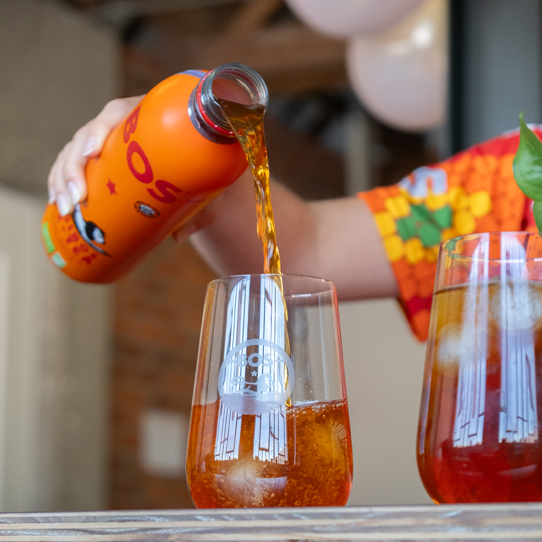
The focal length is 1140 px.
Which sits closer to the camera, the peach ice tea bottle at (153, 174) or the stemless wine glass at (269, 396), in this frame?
That's the stemless wine glass.

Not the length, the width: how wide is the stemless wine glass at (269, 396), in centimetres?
7 cm, roughly.

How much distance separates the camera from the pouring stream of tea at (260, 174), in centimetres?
Depth: 64 cm.

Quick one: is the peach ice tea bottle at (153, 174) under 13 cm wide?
yes

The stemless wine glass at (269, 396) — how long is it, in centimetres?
Best guess, 10 cm.

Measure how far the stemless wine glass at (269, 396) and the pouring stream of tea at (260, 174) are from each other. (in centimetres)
Roughly 17 cm.

